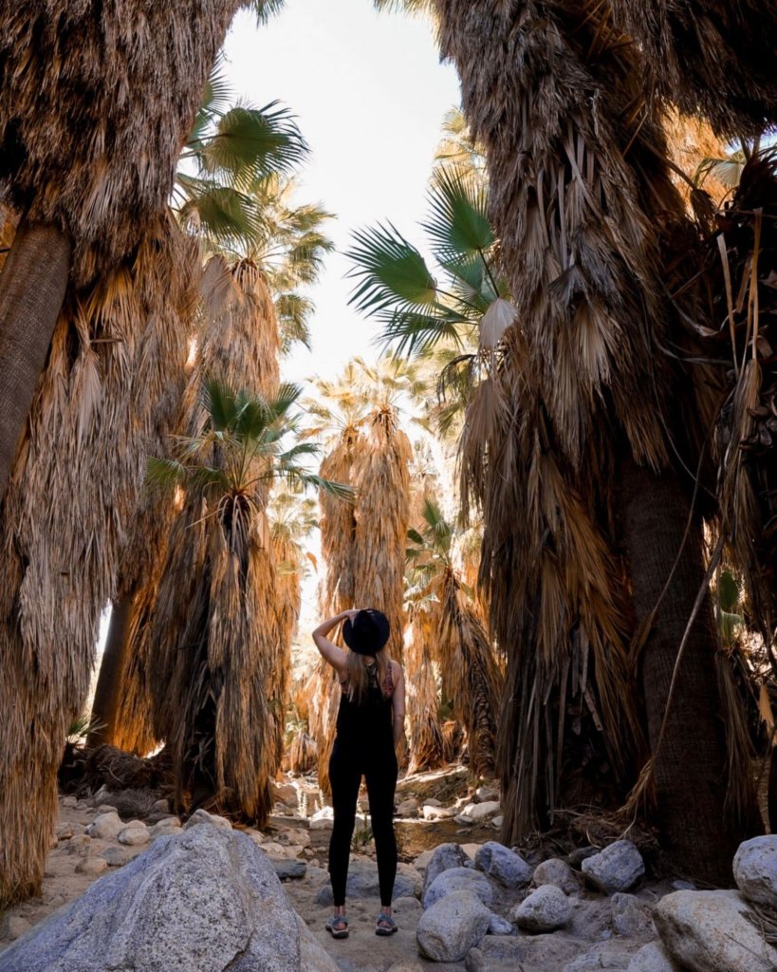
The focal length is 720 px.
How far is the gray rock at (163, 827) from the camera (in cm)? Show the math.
Edge pixels: (149, 832), (181, 822)
Physical size ≈ 36.1 cm
Apparent size = √((181 − 149)² + (832 − 822)²) = 34 px
Distance = focal length × physical size / apparent size = 720 × 36.1 / 34 = 764.5 cm
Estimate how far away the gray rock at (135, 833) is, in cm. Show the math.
Edge pixels: (117, 837), (150, 836)
Physical size ≈ 33.2 cm
Apparent size = √((150 − 117)² + (837 − 836)²) = 33 px
Distance = focal length × physical size / apparent size = 720 × 33.2 / 33 = 724.4 cm
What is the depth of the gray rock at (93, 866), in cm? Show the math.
Edge pixels: (78, 863), (107, 869)
Physical size ≈ 24.6 cm
Apparent size = √((107 − 78)² + (869 − 863)²) = 30 px
Distance = focal length × physical size / apparent size = 720 × 24.6 / 30 = 590.4 cm
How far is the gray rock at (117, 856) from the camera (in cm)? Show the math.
Edge pixels: (101, 853), (139, 853)
Physical size ≈ 34.0 cm
Apparent size = 139 − 101 = 38 px
Distance = focal length × physical size / apparent size = 720 × 34.0 / 38 = 644.2 cm
